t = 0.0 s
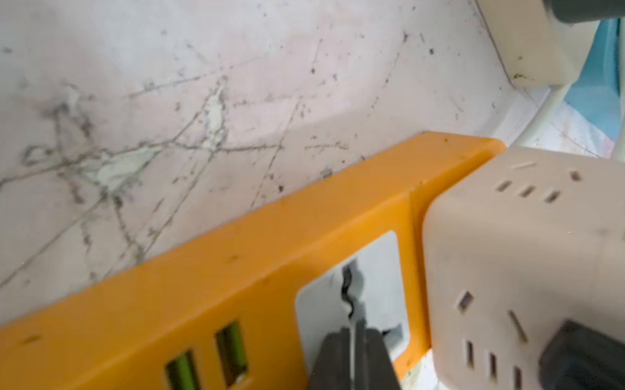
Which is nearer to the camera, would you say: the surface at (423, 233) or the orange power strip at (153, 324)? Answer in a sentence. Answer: Of the surface at (423, 233) and the orange power strip at (153, 324), the lower depth value goes to the orange power strip at (153, 324).
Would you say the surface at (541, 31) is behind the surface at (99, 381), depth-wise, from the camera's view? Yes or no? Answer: yes
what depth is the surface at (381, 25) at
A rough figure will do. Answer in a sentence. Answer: Seen from the camera, the surface at (381, 25) lies at a depth of 143 millimeters.
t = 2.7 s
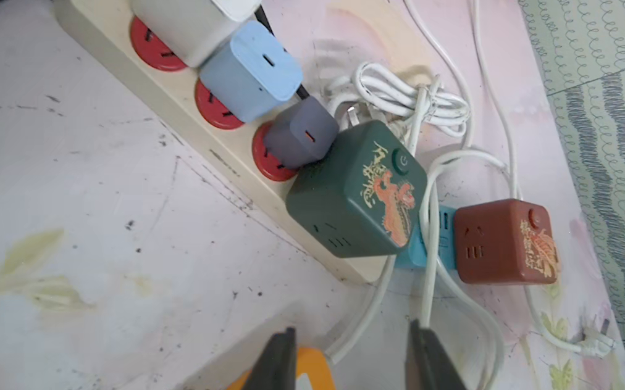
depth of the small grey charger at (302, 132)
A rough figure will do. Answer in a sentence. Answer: The small grey charger at (302, 132) appears at a camera distance of 236 millimeters.
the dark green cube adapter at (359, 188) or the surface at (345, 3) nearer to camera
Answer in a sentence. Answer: The dark green cube adapter at (359, 188) and the surface at (345, 3) differ in depth, and the closer of them is the dark green cube adapter at (359, 188).
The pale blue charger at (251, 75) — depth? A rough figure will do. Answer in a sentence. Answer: The z-distance from the camera to the pale blue charger at (251, 75) is 213 millimeters.
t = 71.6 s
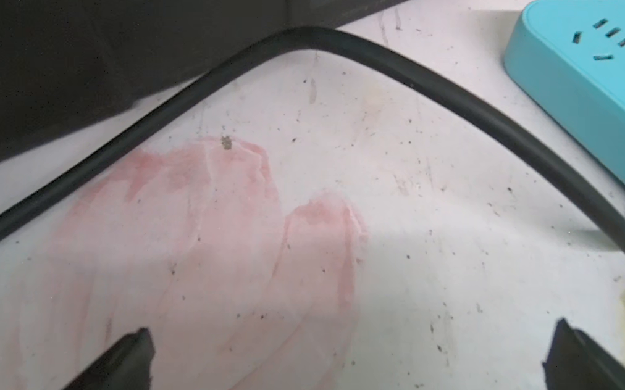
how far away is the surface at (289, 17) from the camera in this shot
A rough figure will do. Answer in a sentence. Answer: Looking through the camera, the surface at (289, 17) is about 174 millimeters away.
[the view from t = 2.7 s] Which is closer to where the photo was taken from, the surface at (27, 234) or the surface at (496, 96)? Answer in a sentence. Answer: In the depth comparison of the surface at (27, 234) and the surface at (496, 96), the closer one is the surface at (27, 234).
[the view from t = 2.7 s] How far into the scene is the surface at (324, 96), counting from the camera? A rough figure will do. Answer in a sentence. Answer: The surface at (324, 96) has a depth from the camera of 333 millimeters.
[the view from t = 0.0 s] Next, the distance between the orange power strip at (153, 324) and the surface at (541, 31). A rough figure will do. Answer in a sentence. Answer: The distance of the orange power strip at (153, 324) from the surface at (541, 31) is about 178 millimeters.
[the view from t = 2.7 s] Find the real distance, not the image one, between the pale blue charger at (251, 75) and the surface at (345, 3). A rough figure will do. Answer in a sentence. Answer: The surface at (345, 3) lies at a distance from the pale blue charger at (251, 75) of about 193 millimeters.
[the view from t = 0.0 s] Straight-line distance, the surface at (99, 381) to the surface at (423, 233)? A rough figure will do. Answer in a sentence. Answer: The surface at (423, 233) lies at a distance from the surface at (99, 381) of about 78 millimeters.
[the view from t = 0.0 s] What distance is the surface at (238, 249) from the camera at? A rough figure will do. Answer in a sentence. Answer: Measured from the camera, the surface at (238, 249) is 104 millimeters away.
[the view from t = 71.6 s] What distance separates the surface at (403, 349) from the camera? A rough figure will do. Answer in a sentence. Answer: Measured from the camera, the surface at (403, 349) is 146 millimeters away.
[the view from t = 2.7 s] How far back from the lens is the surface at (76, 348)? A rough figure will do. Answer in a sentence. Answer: The photo places the surface at (76, 348) at a depth of 227 millimeters.
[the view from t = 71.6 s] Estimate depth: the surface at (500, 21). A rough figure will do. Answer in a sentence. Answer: The range from the camera to the surface at (500, 21) is 210 millimeters.
